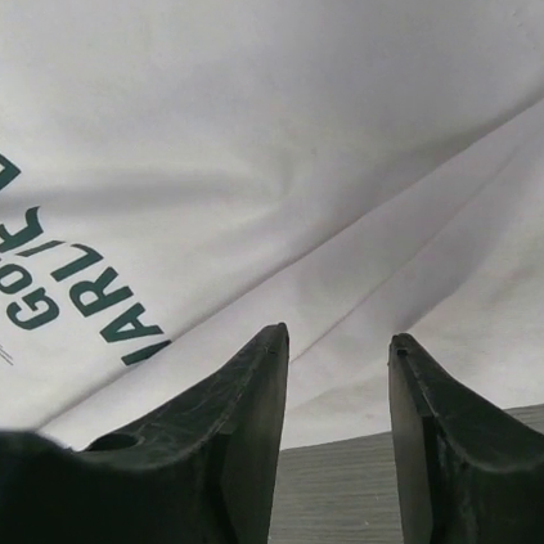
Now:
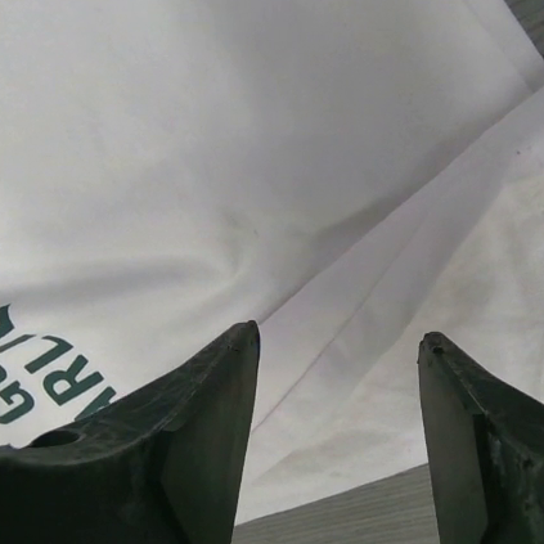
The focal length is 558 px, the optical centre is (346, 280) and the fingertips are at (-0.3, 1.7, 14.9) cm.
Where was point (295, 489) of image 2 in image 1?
[324, 426]
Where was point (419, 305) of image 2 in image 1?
[488, 252]
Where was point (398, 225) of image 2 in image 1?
[478, 159]
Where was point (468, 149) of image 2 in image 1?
out of view
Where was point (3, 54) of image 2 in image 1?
out of view
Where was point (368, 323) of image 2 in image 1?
[426, 267]
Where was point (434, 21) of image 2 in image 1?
out of view
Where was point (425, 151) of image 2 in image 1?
[524, 74]
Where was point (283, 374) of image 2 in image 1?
[328, 310]
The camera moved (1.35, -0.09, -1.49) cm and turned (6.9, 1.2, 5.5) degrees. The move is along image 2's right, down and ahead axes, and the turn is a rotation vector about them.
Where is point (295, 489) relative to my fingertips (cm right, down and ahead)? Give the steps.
Same point in image 1: (324, 426)
Lens distortion: small
Without the rotation = (324, 426) rotated by (-6.9, -1.2, -5.5) degrees = (329, 503)
Shift in x = 329 − 295 = 34 px
Pixels from centre = 329 − 346 = -17 px
Depth = (focal length × move right − pixels from centre × move ahead) ÷ shift = (558 × 1.35 − (-17) × (-1.49)) ÷ 34 = (753.3 − 25.33) ÷ 34 = 727.97 ÷ 34 = 21.4 cm
Right of the camera = (x − centre x) × depth ÷ focal length = (295 − 346) × 21.4 ÷ 558 = -2.0 cm
Down from the camera = (y − centre y) × depth ÷ focal length = (489 − 280) × 21.4 ÷ 558 = 8.0 cm
Offset = (right, down, depth) − fingertips = (-2.0, 8.0, 21.4) − (-0.3, 1.7, 14.9) = (-1.7, 6.3, 6.5) cm
Between the fingers? no
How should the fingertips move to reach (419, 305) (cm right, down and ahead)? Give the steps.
Same point in image 1: (488, 252)
Lens distortion: small
Without the rotation = (488, 252) rotated by (-6.9, -1.2, -5.5) degrees = (475, 306)
Shift in x = 475 − 419 = 56 px
Pixels from centre = 475 − 346 = 129 px
Depth = (focal length × move right − pixels from centre × move ahead) ÷ shift = (558 × 1.35 − 129 × (-1.49)) ÷ 56 = (753.3 − (-192.21)) ÷ 56 = 945.51 ÷ 56 = 16.9 cm
Right of the camera = (x − centre x) × depth ÷ focal length = (419 − 346) × 16.9 ÷ 558 = 2.2 cm
Down from the camera = (y − centre y) × depth ÷ focal length = (305 − 280) × 16.9 ÷ 558 = 0.8 cm
Offset = (right, down, depth) − fingertips = (2.2, 0.8, 16.9) − (-0.3, 1.7, 14.9) = (2.5, -0.9, 2.0) cm
Between the fingers? no
